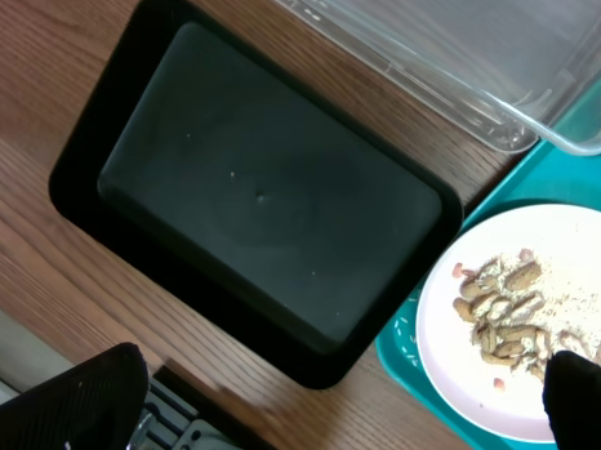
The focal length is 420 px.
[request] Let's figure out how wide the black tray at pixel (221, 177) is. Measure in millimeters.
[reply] 193 millimeters
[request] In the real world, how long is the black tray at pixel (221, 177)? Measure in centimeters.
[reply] 27.3 centimeters
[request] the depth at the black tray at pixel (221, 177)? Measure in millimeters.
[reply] 337 millimeters
